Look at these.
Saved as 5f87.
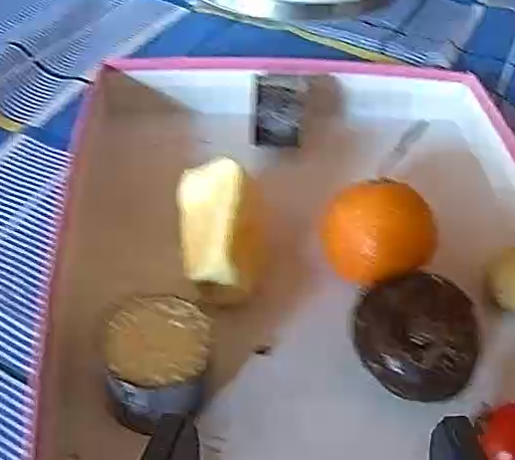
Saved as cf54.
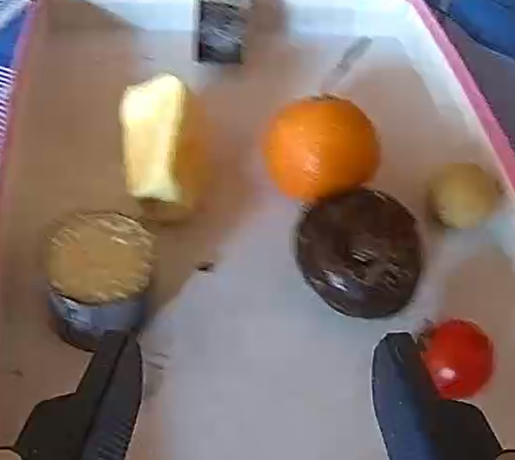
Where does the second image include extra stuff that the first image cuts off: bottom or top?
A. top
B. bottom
B
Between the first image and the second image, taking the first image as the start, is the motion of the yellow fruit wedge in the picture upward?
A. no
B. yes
B
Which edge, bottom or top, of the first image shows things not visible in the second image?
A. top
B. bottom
A
